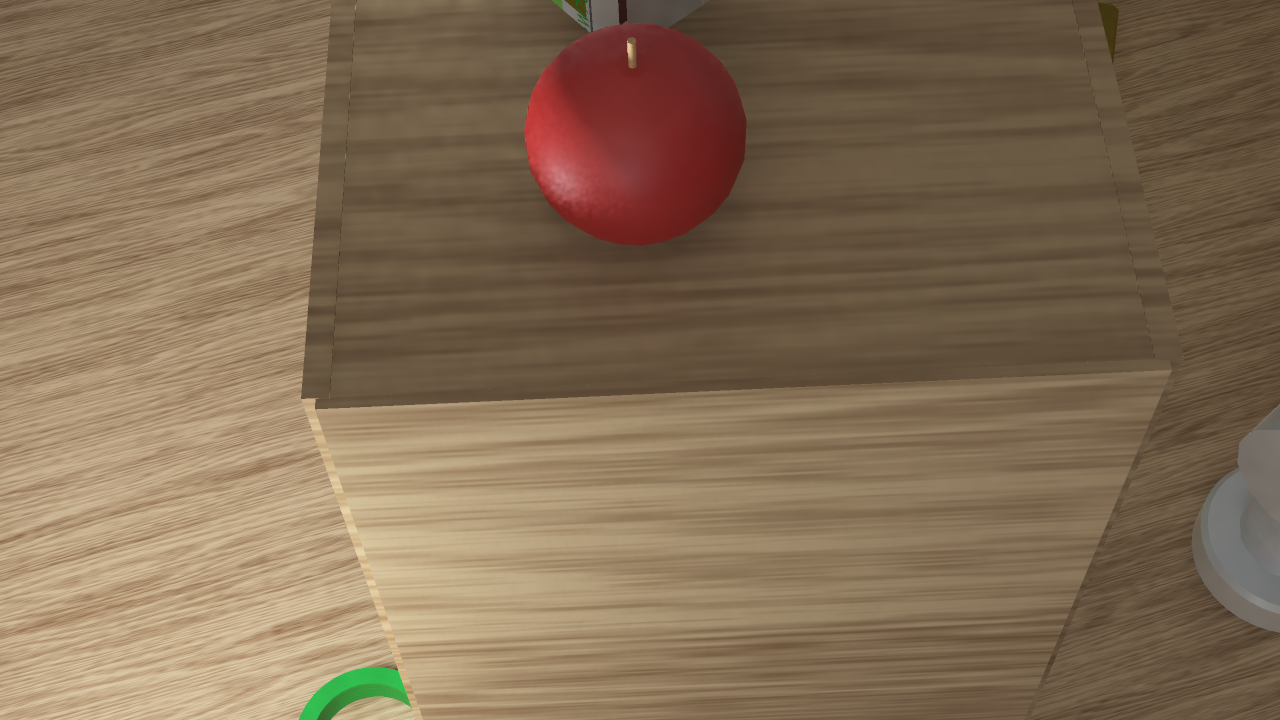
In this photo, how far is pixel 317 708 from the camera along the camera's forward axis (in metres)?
1.210

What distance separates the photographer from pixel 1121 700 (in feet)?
4.015

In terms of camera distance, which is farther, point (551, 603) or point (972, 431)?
point (551, 603)

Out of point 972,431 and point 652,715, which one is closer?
point 972,431

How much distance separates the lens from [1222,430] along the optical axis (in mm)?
1337

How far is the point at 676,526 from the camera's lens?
0.589 m

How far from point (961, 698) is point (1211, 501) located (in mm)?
606

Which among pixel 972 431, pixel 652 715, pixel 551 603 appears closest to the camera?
pixel 972 431

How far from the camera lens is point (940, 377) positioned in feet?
1.701

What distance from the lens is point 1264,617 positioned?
4.045ft

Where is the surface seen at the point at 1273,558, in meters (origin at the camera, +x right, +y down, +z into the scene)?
(0.437, 0.137, 1.221)

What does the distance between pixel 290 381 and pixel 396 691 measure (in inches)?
11.25

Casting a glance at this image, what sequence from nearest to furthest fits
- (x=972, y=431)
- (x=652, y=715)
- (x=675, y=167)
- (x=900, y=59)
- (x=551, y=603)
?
(x=675, y=167) → (x=972, y=431) → (x=900, y=59) → (x=551, y=603) → (x=652, y=715)

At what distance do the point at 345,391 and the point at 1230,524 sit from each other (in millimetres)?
898

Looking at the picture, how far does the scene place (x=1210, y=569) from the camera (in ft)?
4.096

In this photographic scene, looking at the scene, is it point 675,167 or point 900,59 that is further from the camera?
point 900,59

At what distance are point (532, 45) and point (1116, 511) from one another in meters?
0.252

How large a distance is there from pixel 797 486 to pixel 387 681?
71.2 cm

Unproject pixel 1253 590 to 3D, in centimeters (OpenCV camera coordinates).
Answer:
(42.5, 16.0, 122.8)

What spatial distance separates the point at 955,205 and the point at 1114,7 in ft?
3.563

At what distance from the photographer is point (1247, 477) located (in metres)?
1.159

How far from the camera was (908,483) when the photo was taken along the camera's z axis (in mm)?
570

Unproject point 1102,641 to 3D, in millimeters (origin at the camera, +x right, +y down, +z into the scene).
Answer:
(326, 198, 1248)
